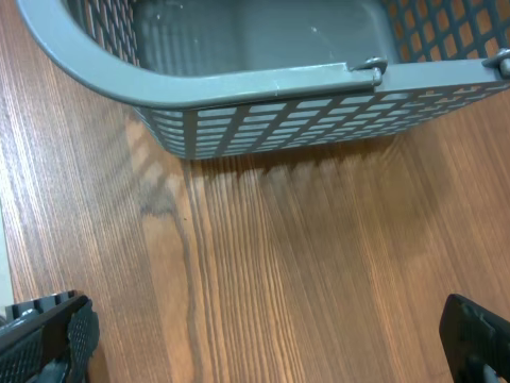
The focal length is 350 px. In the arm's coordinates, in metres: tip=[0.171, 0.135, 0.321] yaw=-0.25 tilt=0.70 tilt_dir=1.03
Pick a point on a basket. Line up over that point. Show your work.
Basket: pixel (249, 76)
Where the gripper would land: (201, 276)
Offset right in the image ≈ 0.004 m
Offset up in the image ≈ 0.106 m
Image right, in the arm's axes = (cos(yaw), sin(yaw)) = (cos(-0.25), sin(-0.25)) = (0.969, -0.247)
Image up, in the arm's axes = (-sin(yaw), cos(yaw)) = (0.247, 0.969)
Move = offset right × image right + offset up × image up = 0.004 × (0.969, -0.247) + 0.106 × (0.247, 0.969) = (0.030, 0.102) m
New position = tip + move = (0.171, 0.135) + (0.030, 0.102) = (0.201, 0.237) m
Length of the move = √(0.030² + 0.102²) = 0.106 m
Already lined up (within 0.02 m)? 0.106 ≥ 0.02, so no
